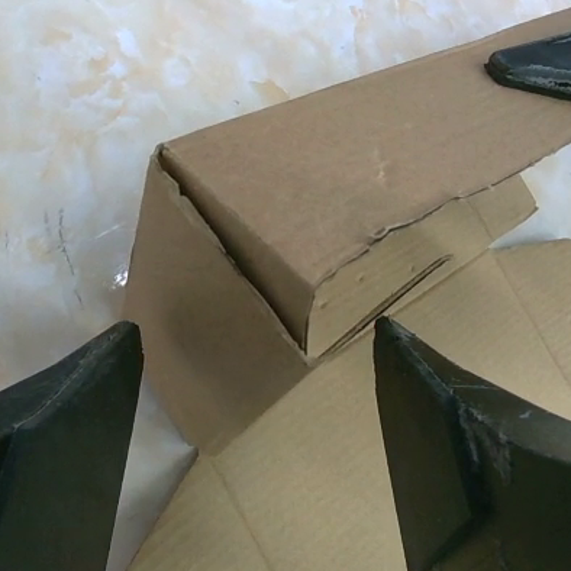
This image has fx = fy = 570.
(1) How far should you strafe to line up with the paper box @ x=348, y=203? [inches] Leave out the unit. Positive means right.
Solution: 0.7
